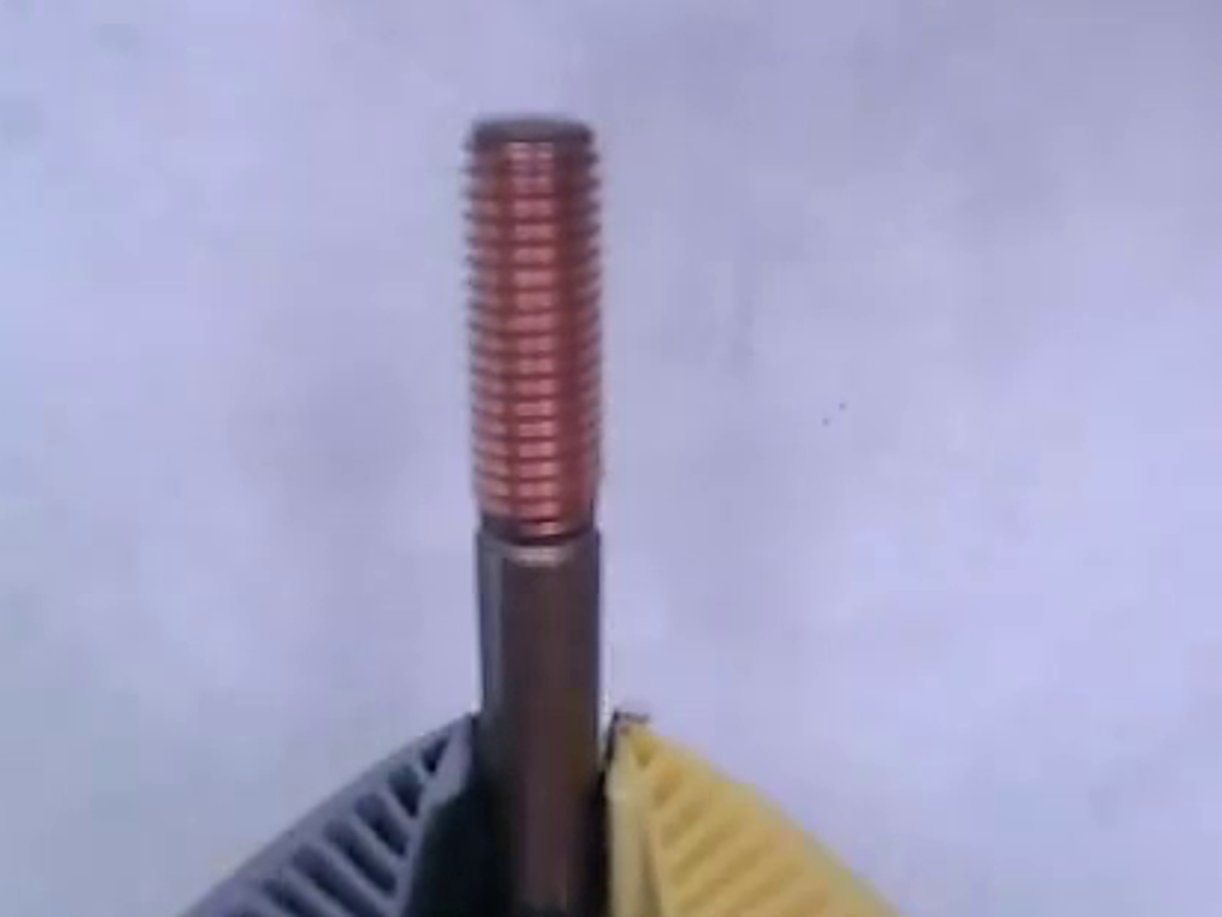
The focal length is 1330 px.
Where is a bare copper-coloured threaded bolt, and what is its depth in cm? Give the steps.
Position in the image: (532, 167)
Opposite edges: (531, 119), (537, 538)
Size in the image = √((537 − 531)² + (538 − 119)²) = 419 px
Real size ≈ 3.4 cm
Distance = focal length × real size ÷ size in the image = 1330 × 3.4 ÷ 419 = 10.8 cm
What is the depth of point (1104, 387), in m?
0.16
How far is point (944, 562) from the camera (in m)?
0.17
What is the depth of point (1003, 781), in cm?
17.9
